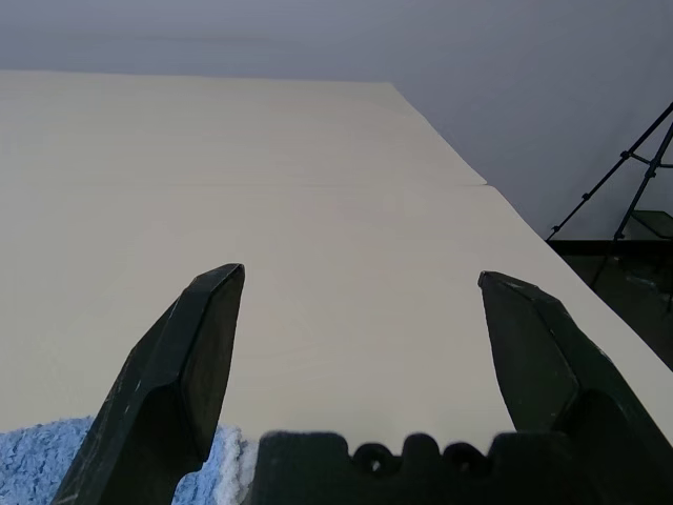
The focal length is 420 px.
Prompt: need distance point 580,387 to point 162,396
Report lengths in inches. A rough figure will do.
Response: ~3 inches

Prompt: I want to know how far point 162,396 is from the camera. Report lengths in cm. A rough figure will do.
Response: 7 centimeters, roughly.

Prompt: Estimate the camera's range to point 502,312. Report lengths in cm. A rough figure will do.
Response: I'd estimate 11 centimeters.

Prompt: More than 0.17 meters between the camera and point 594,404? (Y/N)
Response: N

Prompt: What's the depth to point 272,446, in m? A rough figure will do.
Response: Point 272,446 sits about 0.06 meters away.

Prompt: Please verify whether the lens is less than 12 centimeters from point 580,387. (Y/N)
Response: Y

